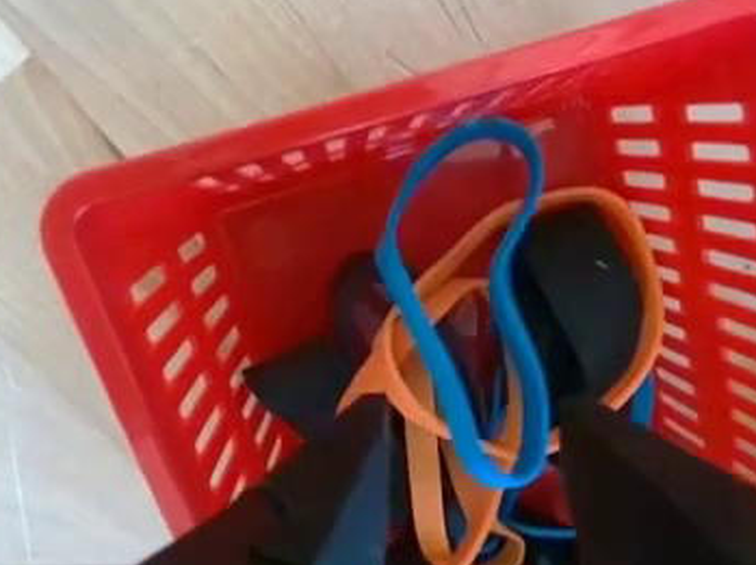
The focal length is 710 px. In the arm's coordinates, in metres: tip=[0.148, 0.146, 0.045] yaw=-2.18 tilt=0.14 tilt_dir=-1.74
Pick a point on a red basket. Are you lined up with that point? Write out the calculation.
Red basket: pixel (250, 245)
Going straight down, the gripper lands at: (460, 371)
Offset right in the image: about -0.040 m
Offset up in the image: about 0.017 m
Image right, in the arm's axes = (cos(yaw), sin(yaw)) = (cos(-2.18), sin(-2.18)) = (-0.572, -0.820)
Image up, in the arm's axes = (-sin(yaw), cos(yaw)) = (0.820, -0.572)
Move = offset right * image right + offset up * image up = -0.040 * (-0.572, -0.820) + 0.017 * (0.820, -0.572) = (0.037, 0.023) m
New position = tip + move = (0.148, 0.146) + (0.037, 0.023) = (0.185, 0.169) m
Distance to move = sqrt(0.037^2 + 0.023^2) = 0.044 m
Lined up (within 0.02 m)? 0.044 >= 0.02, so no
